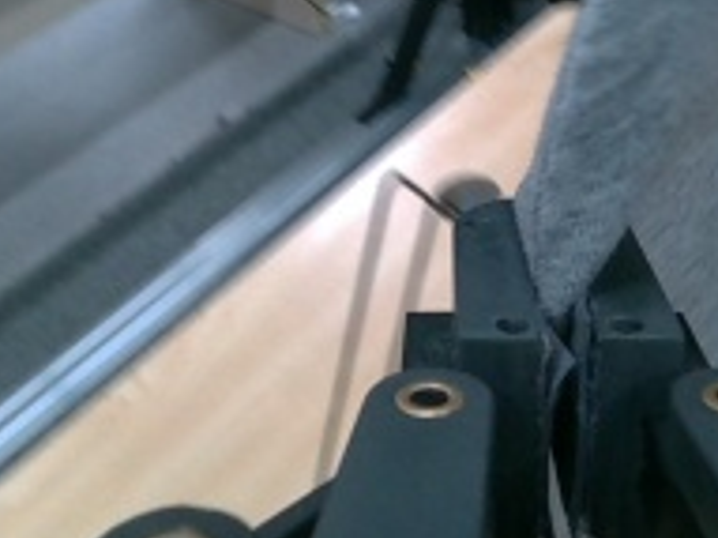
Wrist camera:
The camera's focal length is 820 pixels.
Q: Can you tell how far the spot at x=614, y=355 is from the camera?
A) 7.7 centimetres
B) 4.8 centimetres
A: A)
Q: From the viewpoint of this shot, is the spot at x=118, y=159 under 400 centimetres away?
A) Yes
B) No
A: A)
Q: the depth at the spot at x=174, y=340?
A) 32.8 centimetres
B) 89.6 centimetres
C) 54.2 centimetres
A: C)
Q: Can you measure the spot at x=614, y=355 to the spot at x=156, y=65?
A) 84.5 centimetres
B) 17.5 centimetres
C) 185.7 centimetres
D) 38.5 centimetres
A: C)
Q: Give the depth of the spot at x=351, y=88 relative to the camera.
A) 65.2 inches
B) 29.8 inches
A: A)
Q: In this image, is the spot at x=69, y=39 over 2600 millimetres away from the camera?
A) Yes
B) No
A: B)
